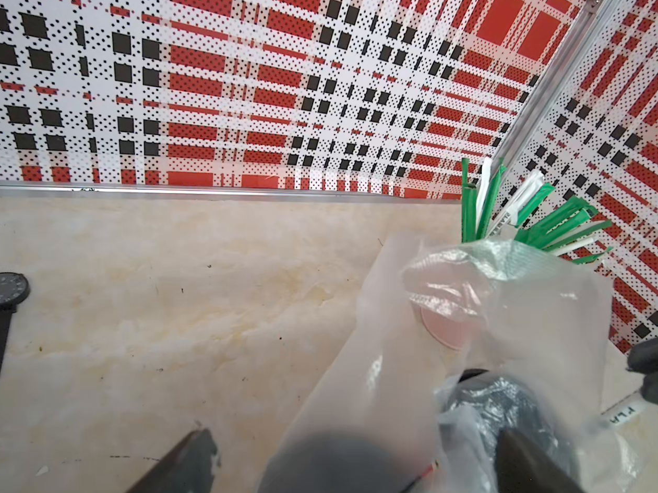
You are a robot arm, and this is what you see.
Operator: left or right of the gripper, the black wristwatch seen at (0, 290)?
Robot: left
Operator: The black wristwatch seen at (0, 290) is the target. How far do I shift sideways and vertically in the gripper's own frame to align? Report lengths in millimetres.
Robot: 332 millimetres left, 94 millimetres down
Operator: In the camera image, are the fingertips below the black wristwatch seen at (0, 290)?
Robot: yes
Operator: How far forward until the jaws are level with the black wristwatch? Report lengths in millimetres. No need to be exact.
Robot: about 217 millimetres
